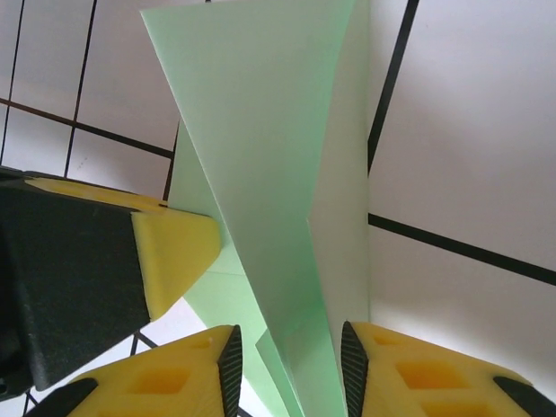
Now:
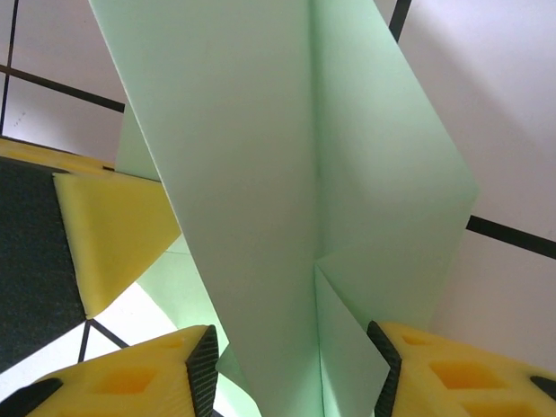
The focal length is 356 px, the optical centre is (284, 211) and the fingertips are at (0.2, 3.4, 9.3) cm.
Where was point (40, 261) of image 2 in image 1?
[120, 277]
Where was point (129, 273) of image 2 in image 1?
[180, 289]
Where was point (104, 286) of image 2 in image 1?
[164, 296]
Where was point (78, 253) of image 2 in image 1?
[146, 271]
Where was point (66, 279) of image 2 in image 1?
[137, 291]
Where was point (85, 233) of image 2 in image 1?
[152, 256]
